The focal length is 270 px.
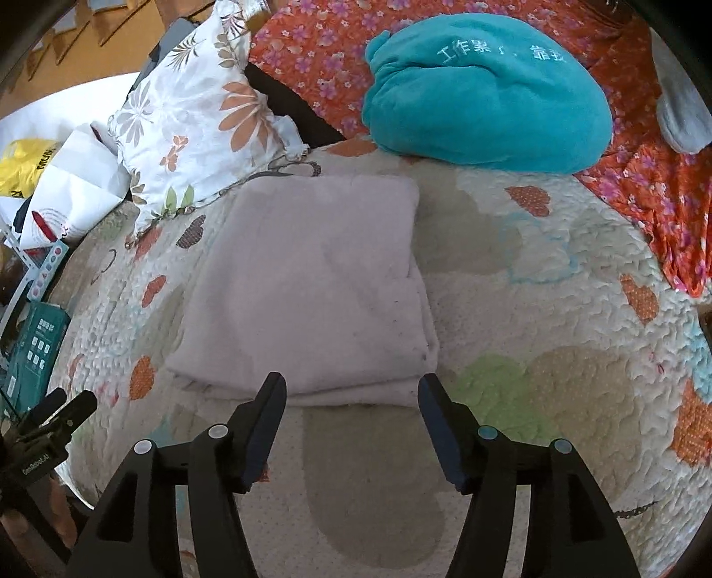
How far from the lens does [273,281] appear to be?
21.9 cm

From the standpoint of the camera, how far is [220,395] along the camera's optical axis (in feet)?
0.660

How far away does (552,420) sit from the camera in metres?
0.137

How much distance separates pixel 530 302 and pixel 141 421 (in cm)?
40.1

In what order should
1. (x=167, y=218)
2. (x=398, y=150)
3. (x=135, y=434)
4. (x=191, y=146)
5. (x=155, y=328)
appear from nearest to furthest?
(x=135, y=434) < (x=155, y=328) < (x=398, y=150) < (x=191, y=146) < (x=167, y=218)

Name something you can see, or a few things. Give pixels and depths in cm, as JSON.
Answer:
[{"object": "pale pink garment", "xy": [307, 289], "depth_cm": 20.4}, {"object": "heart-patterned quilt", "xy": [556, 347], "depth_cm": 16.6}]

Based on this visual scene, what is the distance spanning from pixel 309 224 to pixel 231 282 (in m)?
0.092

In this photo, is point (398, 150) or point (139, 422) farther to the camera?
point (398, 150)

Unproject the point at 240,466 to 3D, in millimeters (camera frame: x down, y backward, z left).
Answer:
(44, -62, 30)

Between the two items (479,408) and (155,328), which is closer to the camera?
(479,408)

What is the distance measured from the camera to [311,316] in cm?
18.9

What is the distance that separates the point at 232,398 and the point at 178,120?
504mm

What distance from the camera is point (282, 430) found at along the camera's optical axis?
0.601ft

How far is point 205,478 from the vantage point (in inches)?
2.05

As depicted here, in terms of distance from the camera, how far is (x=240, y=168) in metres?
0.424

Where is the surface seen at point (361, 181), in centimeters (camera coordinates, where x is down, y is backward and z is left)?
(-13.7, -27.8, -1.1)

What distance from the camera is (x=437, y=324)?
204 millimetres

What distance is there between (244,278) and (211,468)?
196 mm
